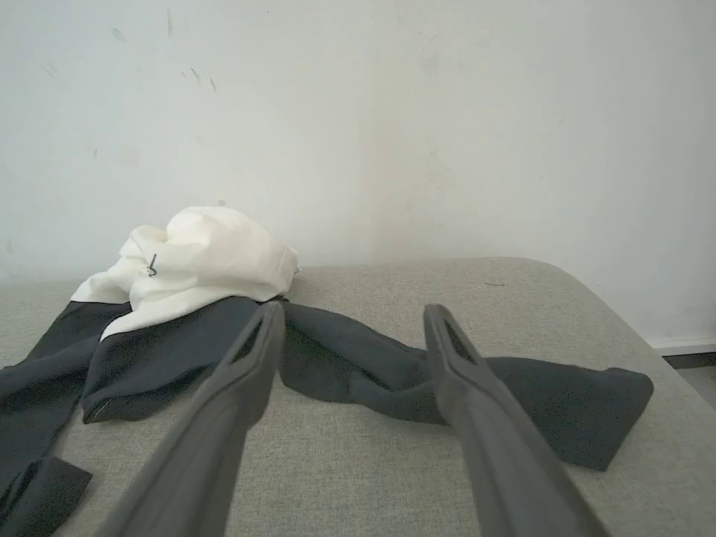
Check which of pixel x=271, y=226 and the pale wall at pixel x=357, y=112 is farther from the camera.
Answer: Pixel x=271, y=226.
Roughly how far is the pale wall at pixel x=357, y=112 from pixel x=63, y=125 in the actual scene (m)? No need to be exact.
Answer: Roughly 0.38 meters.
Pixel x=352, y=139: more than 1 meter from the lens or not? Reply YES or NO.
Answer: NO.
